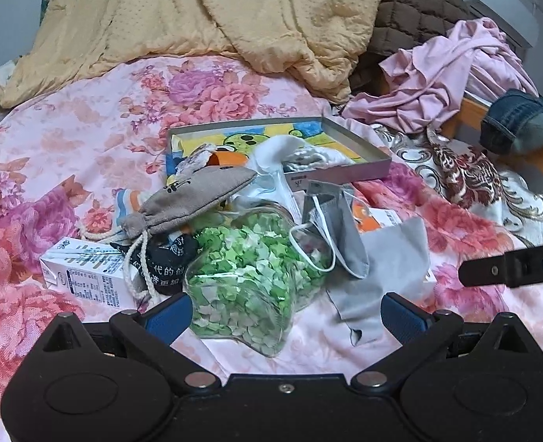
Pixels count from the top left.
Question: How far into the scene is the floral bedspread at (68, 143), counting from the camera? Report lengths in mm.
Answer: I'd say 400mm.

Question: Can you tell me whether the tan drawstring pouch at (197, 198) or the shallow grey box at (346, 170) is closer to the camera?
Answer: The tan drawstring pouch.

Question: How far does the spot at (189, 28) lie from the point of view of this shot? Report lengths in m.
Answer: Depth: 0.677m.

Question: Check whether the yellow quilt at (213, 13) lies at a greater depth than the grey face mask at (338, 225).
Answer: Yes.

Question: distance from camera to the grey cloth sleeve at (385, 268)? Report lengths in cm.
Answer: It's 26.4cm away.

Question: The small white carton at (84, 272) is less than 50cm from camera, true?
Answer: Yes.

